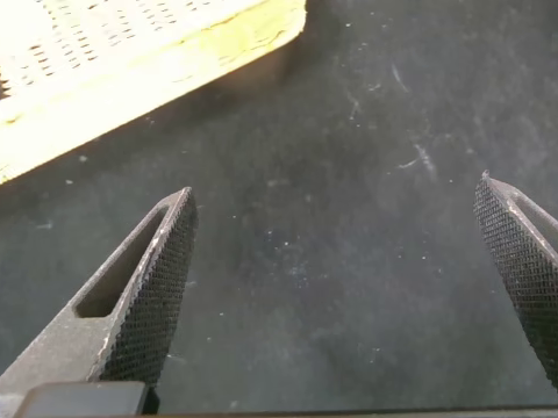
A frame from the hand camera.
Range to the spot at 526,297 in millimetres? 91 millimetres
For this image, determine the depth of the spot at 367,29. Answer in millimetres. 293 millimetres
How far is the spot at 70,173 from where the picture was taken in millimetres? 257 millimetres
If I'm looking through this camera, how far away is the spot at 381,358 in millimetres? 247 millimetres
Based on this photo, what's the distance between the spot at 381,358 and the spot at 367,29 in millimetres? 247 millimetres
